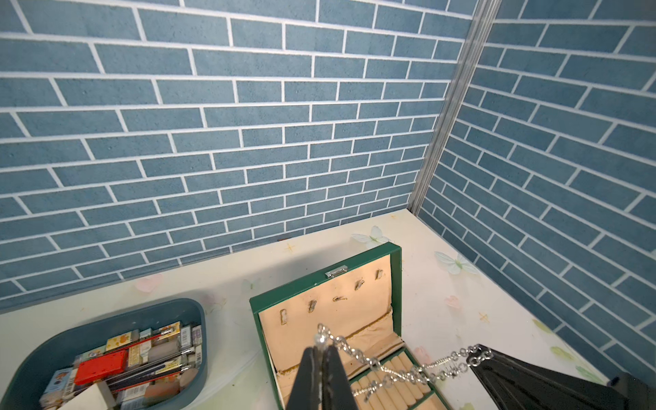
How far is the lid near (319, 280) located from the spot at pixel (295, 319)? 5.6 cm
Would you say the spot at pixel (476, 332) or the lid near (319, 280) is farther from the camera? the spot at pixel (476, 332)
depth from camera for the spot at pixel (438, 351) 45.5 cm
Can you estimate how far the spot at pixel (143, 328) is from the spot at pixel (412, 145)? 77.7 cm
